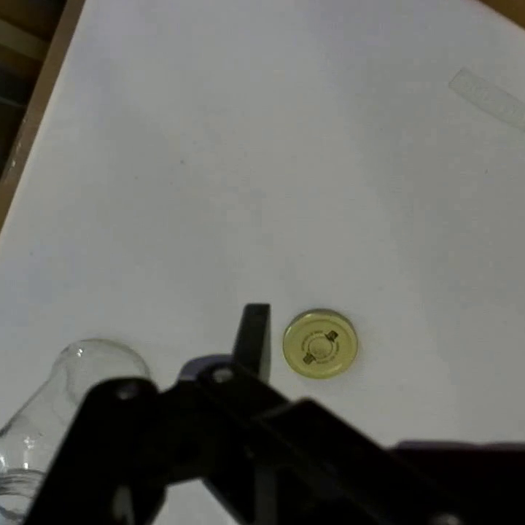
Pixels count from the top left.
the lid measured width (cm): 6.6
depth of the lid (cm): 46.3
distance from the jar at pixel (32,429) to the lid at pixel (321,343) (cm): 22.4
